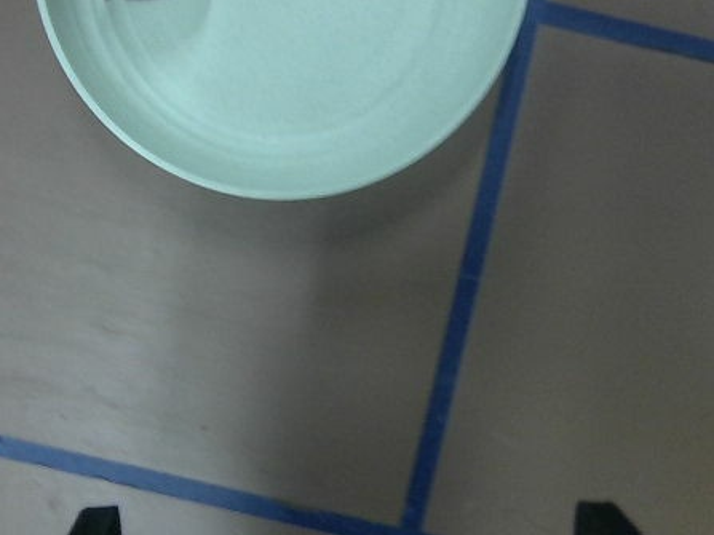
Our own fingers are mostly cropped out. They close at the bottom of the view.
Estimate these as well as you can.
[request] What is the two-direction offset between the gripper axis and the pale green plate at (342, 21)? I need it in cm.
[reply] right 1.2 cm / up 14.1 cm
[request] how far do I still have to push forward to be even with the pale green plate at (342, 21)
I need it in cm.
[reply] approx. 17.0 cm
